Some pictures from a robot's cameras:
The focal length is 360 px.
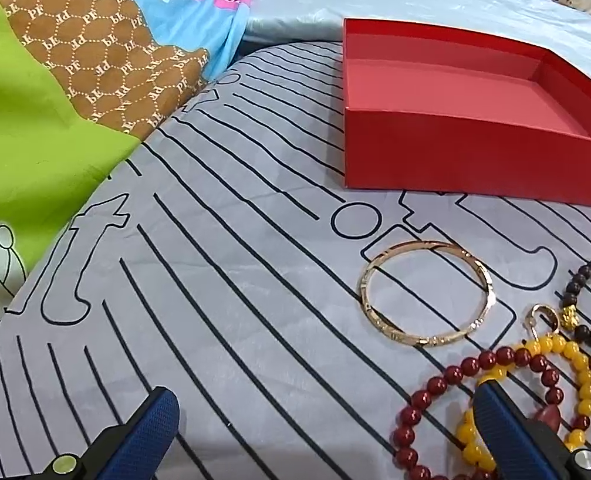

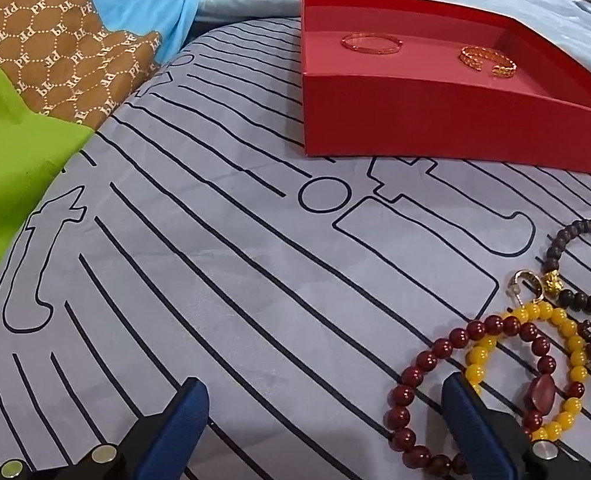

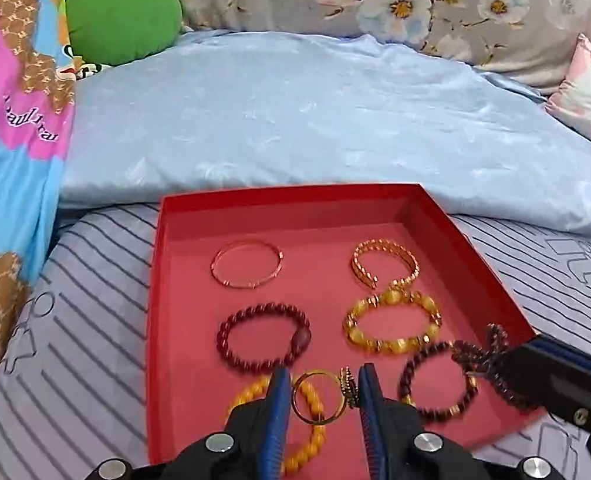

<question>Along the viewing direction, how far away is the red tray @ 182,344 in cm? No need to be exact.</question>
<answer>23</answer>
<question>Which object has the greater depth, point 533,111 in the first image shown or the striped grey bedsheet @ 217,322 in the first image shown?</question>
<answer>point 533,111 in the first image shown</answer>
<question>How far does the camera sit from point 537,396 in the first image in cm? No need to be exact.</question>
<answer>11</answer>
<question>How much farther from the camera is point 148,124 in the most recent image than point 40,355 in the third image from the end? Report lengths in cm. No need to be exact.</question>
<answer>28</answer>
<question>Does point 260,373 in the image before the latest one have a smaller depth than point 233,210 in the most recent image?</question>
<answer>yes</answer>
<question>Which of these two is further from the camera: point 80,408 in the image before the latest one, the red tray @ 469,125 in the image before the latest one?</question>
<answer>red tray @ 469,125 in the image before the latest one</answer>
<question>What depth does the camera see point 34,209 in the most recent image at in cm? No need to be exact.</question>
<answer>30</answer>
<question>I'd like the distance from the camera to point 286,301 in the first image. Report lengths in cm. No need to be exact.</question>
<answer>15</answer>
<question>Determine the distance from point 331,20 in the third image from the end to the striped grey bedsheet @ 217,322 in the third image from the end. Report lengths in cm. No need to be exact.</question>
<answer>38</answer>
